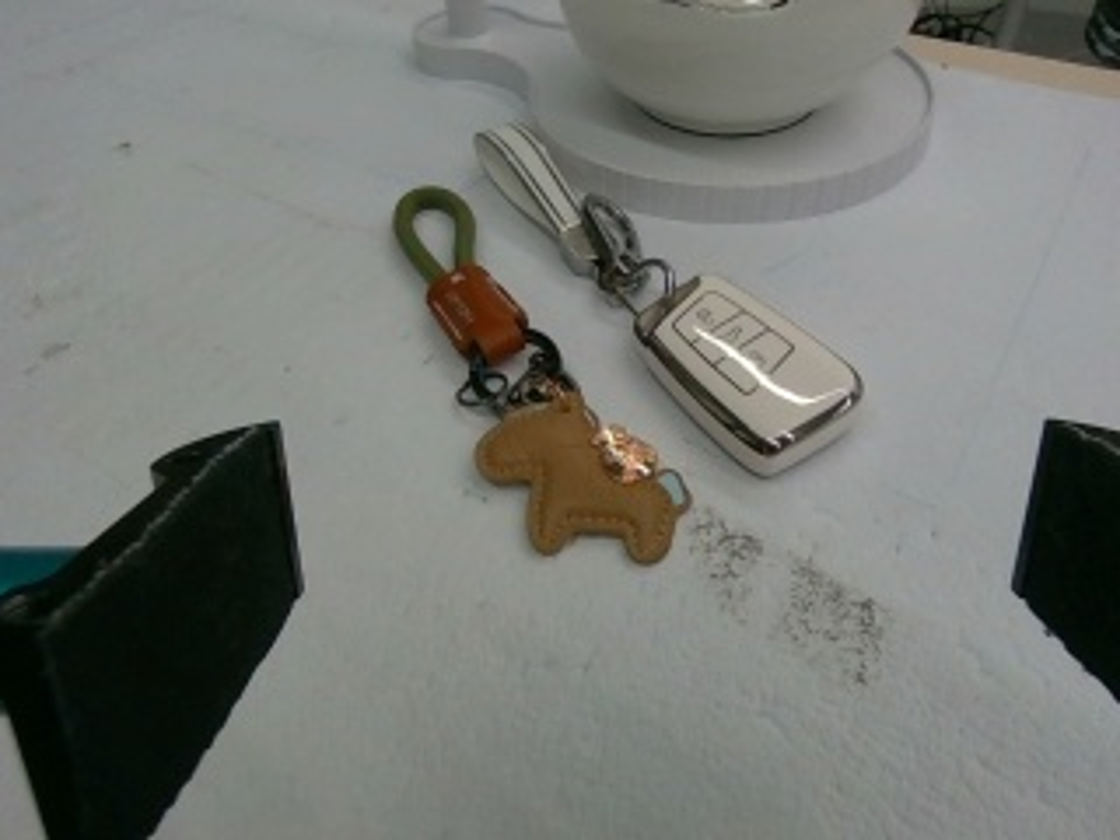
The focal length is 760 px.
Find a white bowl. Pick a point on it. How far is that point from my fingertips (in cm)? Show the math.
Where the fingertips would meet: pixel (633, 463), depth ≈ 11.2 cm
White bowl: pixel (729, 64), depth ≈ 24.8 cm
Forward = object depth - fingertip depth = 24.8 - 11.2 = 13.6 cm
Right of the fingertips ≈ 4.2 cm
Down from the fingertips ≈ -12.3 cm
Straight-line distance = √(forward² + right² + down²) = √(13.6² + 4.2² + (-12.3)²) = 18.8 cm
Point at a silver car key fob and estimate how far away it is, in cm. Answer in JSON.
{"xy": [768, 390], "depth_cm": 19.7}
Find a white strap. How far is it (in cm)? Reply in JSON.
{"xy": [519, 166], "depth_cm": 28.0}
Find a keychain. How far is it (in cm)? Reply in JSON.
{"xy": [603, 491], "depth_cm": 18.8}
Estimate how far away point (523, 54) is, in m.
0.355
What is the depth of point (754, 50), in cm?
24.3
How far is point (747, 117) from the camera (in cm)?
27.2
